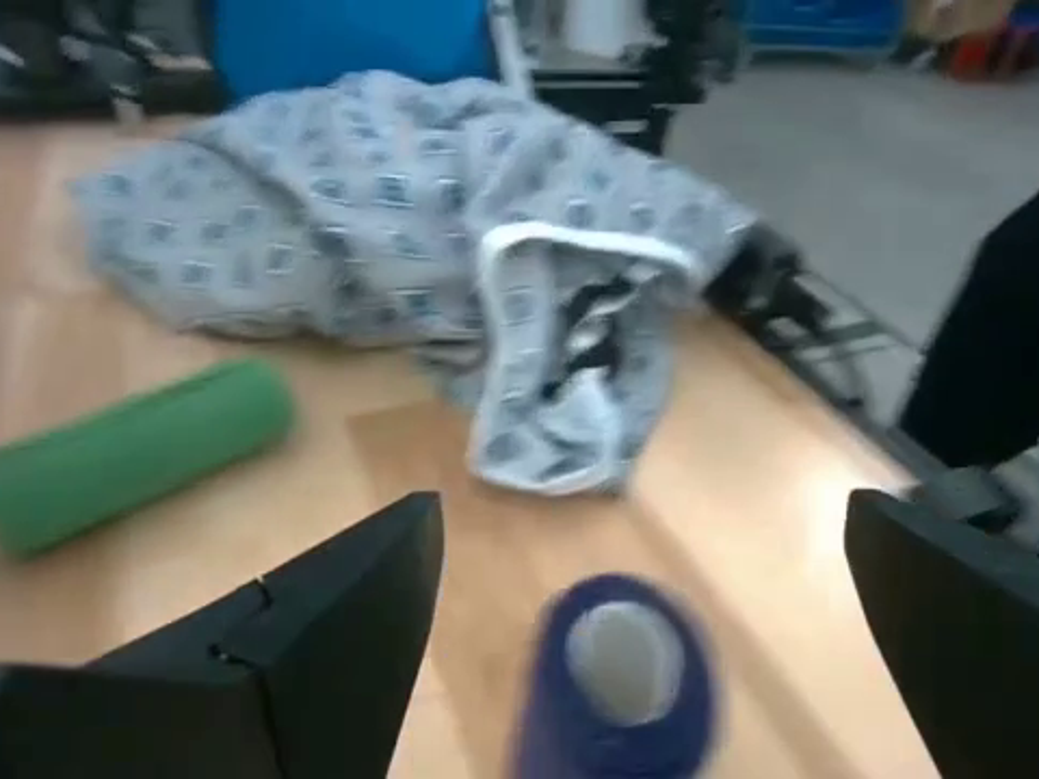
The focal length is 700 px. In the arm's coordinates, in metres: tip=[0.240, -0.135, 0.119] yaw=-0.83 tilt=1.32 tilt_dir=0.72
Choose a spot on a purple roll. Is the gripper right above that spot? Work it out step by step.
Purple roll: pixel (615, 676)
Spot straight below the gripper: (632, 634)
Error right in the picture ≈ -0.003 m
Error up in the picture ≈ -0.008 m
Picture right, in the arm's axes = (cos(yaw), sin(yaw)) = (cos(-0.83), sin(-0.83)) = (0.675, -0.738)
Picture up, in the arm's axes = (-sin(yaw), cos(yaw)) = (0.738, 0.675)
Move = error right * picture right + error up * picture up = -0.003 * (0.675, -0.738) + (-0.008) * (0.738, 0.675) = (-0.008, -0.003) m
New position = tip + move = (0.240, -0.135) + (-0.008, -0.003) = (0.232, -0.138) m
Length of the move = sqrt((-0.008)^2 + (-0.003)^2) = 0.009 m
Lined up (within 0.02 m)? 0.009 < 0.02, so yes
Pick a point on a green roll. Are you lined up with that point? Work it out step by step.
Green roll: pixel (128, 453)
Spot straight below the gripper: (632, 634)
Error right in the picture ≈ -0.167 m
Error up in the picture ≈ 0.112 m
Picture right, in the arm's axes = (cos(yaw), sin(yaw)) = (cos(-0.83), sin(-0.83)) = (0.675, -0.738)
Picture up, in the arm's axes = (-sin(yaw), cos(yaw)) = (0.738, 0.675)
Move = error right * picture right + error up * picture up = -0.167 * (0.675, -0.738) + 0.112 * (0.738, 0.675) = (-0.030, 0.199) m
New position = tip + move = (0.240, -0.135) + (-0.030, 0.199) = (0.210, 0.064) m
Length of the move = sqrt((-0.030)^2 + 0.199^2) = 0.201 m
Lined up (within 0.02 m)? 0.201 >= 0.02, so no
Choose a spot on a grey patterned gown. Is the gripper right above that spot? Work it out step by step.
Grey patterned gown: pixel (414, 247)
Spot straight below the gripper: (632, 634)
Error right in the picture ≈ -0.086 m
Error up in the picture ≈ 0.217 m
Picture right, in the arm's axes = (cos(yaw), sin(yaw)) = (cos(-0.83), sin(-0.83)) = (0.675, -0.738)
Picture up, in the arm's axes = (-sin(yaw), cos(yaw)) = (0.738, 0.675)
Move = error right * picture right + error up * picture up = -0.086 * (0.675, -0.738) + 0.217 * (0.738, 0.675) = (0.102, 0.210) m
New position = tip + move = (0.240, -0.135) + (0.102, 0.210) = (0.342, 0.075) m
Length of the move = sqrt(0.102^2 + 0.210^2) = 0.233 m
Lined up (within 0.02 m)? 0.233 >= 0.02, so no
